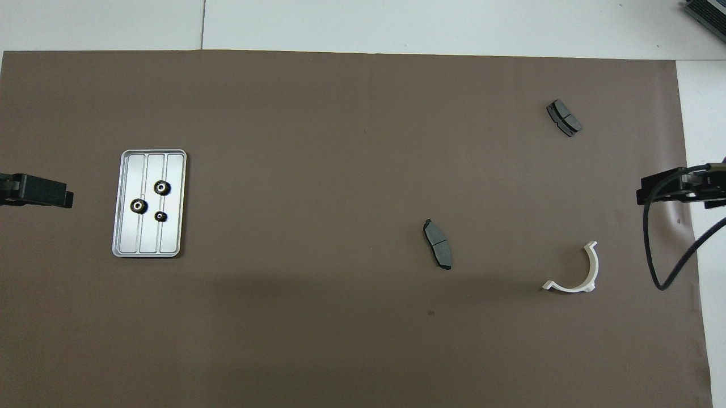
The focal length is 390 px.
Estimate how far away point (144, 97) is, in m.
0.911
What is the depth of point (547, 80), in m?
0.927
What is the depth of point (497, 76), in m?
0.926
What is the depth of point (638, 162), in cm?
89.3
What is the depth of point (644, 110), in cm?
91.6
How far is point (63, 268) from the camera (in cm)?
85.0
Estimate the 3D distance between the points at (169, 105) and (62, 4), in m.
0.393
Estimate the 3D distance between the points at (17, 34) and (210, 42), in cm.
47.0
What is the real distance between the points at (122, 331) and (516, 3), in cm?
118.7
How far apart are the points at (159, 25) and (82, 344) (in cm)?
74.7
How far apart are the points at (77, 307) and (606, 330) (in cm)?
114.7
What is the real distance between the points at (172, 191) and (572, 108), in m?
0.942
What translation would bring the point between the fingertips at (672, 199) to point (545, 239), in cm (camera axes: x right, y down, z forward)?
-1.5, 8.8, 34.1
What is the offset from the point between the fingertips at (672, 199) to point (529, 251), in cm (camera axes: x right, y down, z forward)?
-5.6, 11.2, 32.9
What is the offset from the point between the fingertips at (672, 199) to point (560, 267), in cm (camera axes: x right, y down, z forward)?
1.2, 14.8, 32.6
